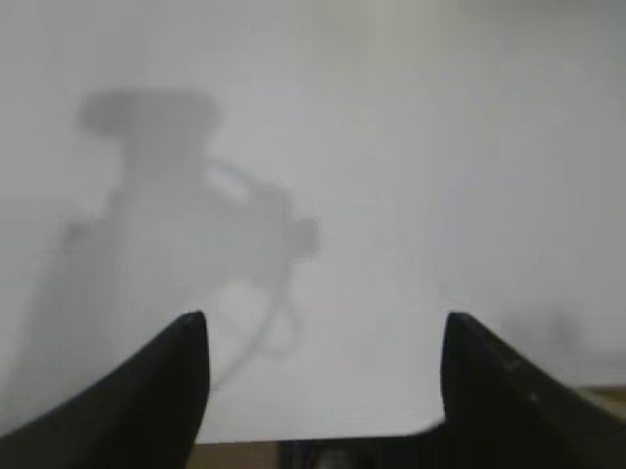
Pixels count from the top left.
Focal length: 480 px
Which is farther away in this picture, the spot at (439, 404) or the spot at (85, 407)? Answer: The spot at (439, 404) is more distant.
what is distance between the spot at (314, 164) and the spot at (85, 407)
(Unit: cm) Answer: Roughly 23.5cm.
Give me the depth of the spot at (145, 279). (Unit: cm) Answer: Approximately 28.8cm.
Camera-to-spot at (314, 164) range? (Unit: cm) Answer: 30.0cm or so.
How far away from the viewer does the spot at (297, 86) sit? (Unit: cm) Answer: It's 30.7cm away.
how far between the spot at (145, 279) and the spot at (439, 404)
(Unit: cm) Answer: Roughly 18.8cm.
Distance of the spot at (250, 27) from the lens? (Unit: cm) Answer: Depth: 31.3cm.
